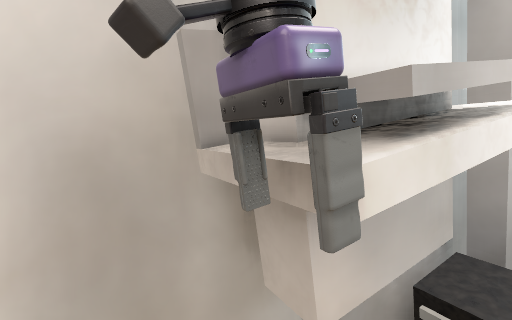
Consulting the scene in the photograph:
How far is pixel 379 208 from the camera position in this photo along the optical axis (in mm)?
246

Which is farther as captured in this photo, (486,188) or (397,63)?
(486,188)

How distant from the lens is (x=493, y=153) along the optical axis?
37.1 cm

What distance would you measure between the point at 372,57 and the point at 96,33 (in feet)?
1.79

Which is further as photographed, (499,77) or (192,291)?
(192,291)

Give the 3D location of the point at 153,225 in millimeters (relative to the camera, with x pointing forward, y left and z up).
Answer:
(628, 241, -154)

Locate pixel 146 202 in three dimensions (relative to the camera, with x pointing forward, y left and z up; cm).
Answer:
(61.6, 25.3, -9.8)

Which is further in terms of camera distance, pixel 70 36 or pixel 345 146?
pixel 70 36

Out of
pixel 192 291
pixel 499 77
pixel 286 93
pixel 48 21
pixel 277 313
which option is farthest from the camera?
pixel 277 313

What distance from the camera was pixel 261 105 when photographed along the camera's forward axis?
0.564ft

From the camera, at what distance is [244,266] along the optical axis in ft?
2.52

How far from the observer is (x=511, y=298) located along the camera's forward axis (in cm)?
90.7

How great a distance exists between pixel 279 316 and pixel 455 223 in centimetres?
117.3

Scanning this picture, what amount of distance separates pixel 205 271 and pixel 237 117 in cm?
61.2

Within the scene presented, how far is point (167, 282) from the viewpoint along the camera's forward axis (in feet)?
2.15

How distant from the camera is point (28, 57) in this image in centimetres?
48.9

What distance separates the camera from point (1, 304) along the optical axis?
498 millimetres

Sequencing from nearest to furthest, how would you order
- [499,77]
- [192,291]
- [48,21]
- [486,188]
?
1. [499,77]
2. [48,21]
3. [192,291]
4. [486,188]

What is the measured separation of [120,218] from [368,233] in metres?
0.53

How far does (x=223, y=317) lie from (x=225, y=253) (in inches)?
7.25

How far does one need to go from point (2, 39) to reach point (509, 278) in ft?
5.35

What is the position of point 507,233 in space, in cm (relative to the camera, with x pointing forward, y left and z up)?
(111.9, -105.5, -30.8)

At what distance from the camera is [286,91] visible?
5.82 inches
